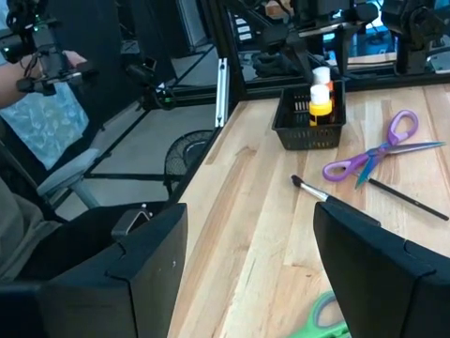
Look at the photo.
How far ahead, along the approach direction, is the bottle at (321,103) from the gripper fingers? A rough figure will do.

0.36m.

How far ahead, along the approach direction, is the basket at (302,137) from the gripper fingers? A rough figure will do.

0.38m.

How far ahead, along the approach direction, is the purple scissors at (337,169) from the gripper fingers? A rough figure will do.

0.32m.

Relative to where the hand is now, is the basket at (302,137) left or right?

Right.

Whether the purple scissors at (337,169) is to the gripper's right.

Yes.

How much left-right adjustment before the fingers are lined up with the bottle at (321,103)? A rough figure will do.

0.12m to the right.

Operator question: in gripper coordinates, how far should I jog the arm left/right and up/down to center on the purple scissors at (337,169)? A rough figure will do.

0.15m to the right, 0.10m down.

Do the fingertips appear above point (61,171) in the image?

No.

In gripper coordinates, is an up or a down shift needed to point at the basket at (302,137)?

Down.

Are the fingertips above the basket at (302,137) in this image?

No.

